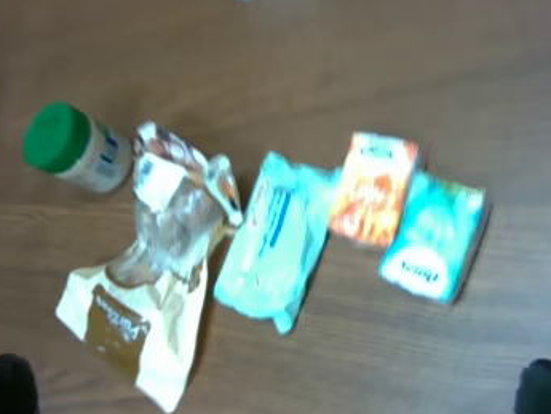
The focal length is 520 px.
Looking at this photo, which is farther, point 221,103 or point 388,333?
point 221,103

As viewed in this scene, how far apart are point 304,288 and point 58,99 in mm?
421

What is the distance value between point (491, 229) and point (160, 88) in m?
0.364

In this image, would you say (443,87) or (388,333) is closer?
(388,333)

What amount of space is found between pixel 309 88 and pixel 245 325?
21.0 cm

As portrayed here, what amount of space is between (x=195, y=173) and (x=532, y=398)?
0.370 meters

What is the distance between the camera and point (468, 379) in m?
0.329

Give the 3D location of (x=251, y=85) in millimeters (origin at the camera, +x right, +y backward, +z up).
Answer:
(-23, -489, 115)

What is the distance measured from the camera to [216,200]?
43.0 centimetres

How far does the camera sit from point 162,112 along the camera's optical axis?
0.538 m

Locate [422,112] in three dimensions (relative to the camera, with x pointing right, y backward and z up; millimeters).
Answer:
(113, -397, 73)

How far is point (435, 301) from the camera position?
1.155 ft

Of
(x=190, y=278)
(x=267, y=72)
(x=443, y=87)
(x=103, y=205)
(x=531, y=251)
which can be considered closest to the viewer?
(x=531, y=251)

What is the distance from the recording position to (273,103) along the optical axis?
18.52 inches

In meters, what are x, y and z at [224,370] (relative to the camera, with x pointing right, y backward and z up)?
(-0.040, -0.415, -0.129)

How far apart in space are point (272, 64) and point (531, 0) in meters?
0.222

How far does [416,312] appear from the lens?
14.04 inches

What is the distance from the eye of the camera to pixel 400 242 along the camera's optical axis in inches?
13.54

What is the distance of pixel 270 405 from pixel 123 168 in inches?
10.77

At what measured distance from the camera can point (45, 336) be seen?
523 millimetres

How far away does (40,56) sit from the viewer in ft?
2.242

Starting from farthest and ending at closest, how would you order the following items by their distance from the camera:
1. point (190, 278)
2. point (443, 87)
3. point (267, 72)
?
1. point (267, 72)
2. point (190, 278)
3. point (443, 87)
